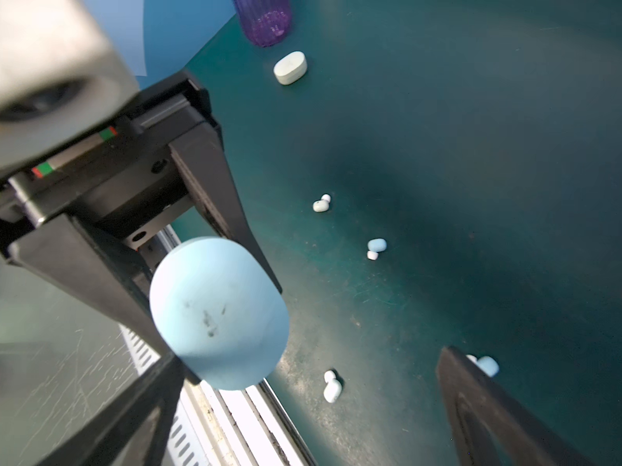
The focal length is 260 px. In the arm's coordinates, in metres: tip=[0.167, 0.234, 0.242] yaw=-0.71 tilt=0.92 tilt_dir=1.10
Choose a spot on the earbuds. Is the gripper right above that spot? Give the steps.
Earbuds: pixel (376, 246)
Where the gripper would land: (366, 352)
Gap right in the image ≈ 0.023 m
Gap up in the image ≈ 0.112 m
Image right, in the arm's axes = (cos(yaw), sin(yaw)) = (cos(-0.71), sin(-0.71)) = (0.758, -0.652)
Image up, in the arm's axes = (-sin(yaw), cos(yaw)) = (0.652, 0.758)
Move = gap right · image right + gap up · image up = 0.023 · (0.758, -0.652) + 0.112 · (0.652, 0.758) = (0.090, 0.070) m
Target = tip + move = (0.167, 0.234) + (0.090, 0.070) = (0.257, 0.304) m
Distance to move = √(0.090² + 0.070²) = 0.114 m
Lined up (within 0.02 m)? 0.114 ≥ 0.02, so no
